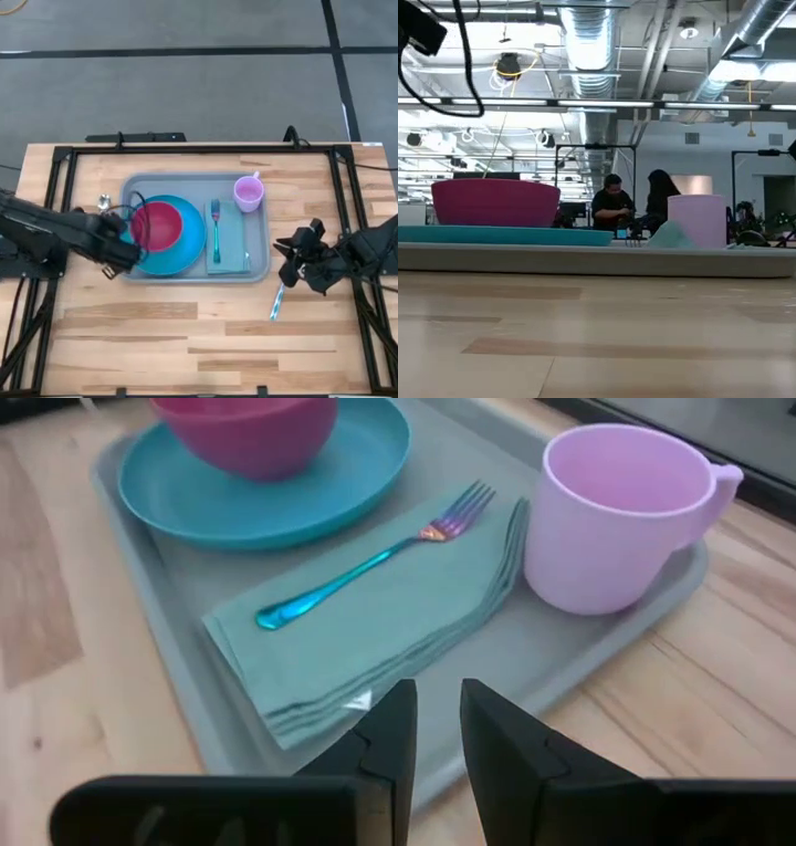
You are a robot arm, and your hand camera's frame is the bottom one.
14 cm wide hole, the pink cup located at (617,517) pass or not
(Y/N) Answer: Y
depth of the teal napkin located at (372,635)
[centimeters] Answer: Roughly 26.9 cm
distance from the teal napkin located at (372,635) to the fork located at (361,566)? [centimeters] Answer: Roughly 5.9 cm
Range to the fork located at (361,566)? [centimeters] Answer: Roughly 29.9 cm
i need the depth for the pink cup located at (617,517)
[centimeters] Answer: Roughly 19.7 cm
